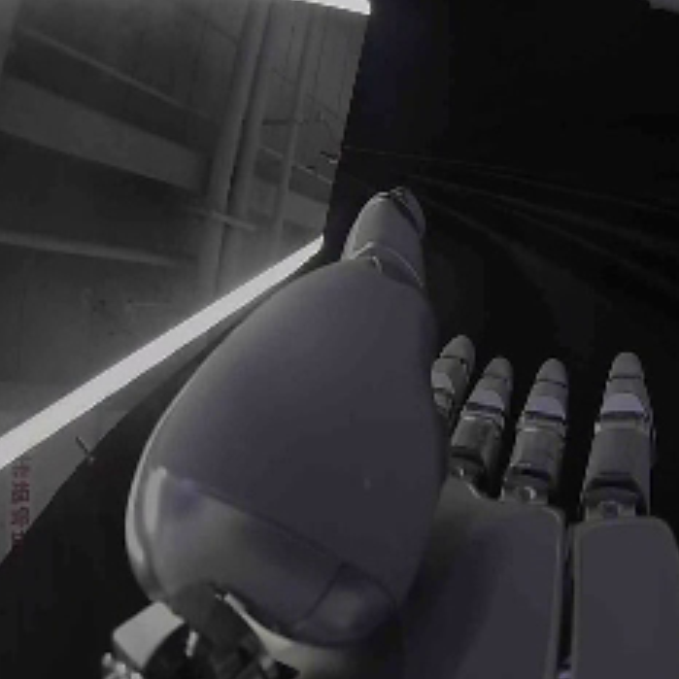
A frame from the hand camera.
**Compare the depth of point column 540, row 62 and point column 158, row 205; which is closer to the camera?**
point column 540, row 62

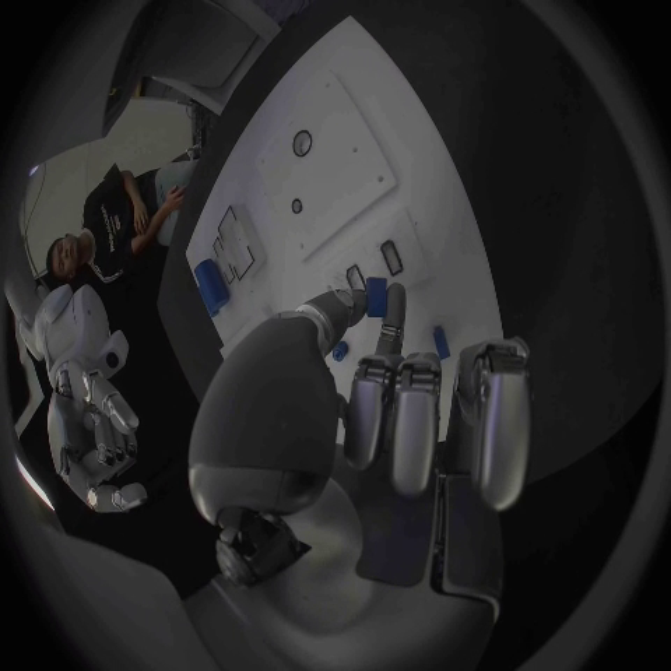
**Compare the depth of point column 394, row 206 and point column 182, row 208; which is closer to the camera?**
point column 394, row 206

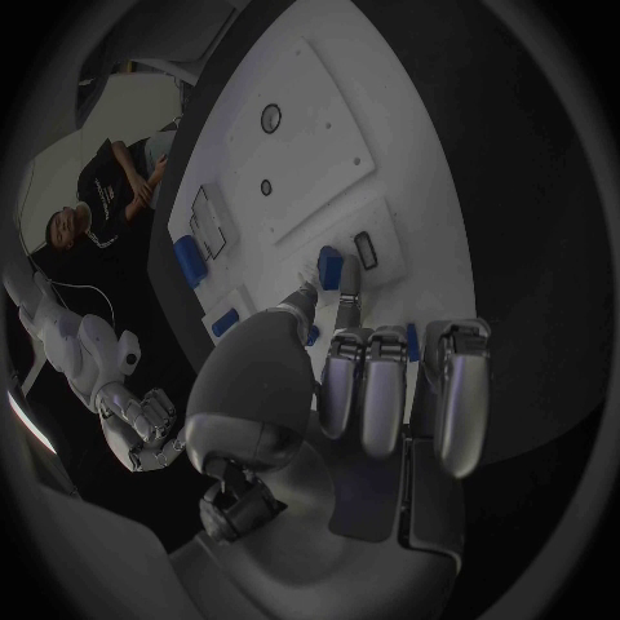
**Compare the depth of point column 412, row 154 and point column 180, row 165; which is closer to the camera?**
point column 412, row 154

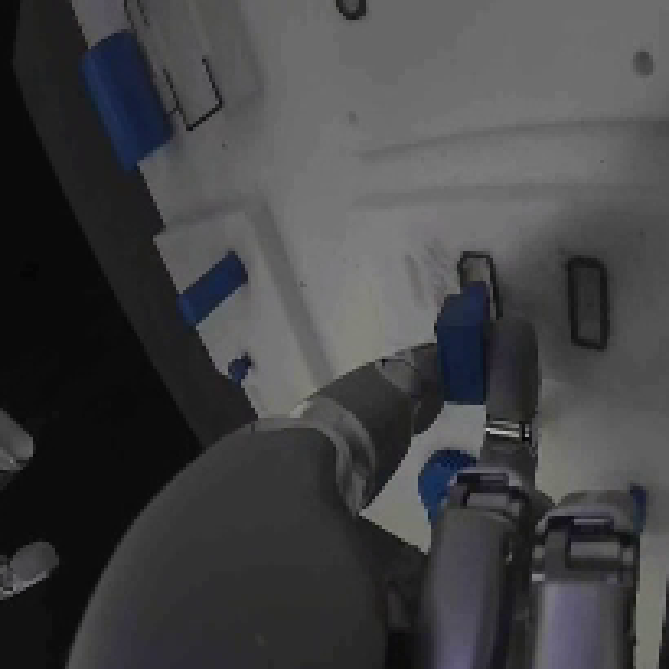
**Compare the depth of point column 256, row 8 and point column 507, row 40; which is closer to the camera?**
point column 507, row 40

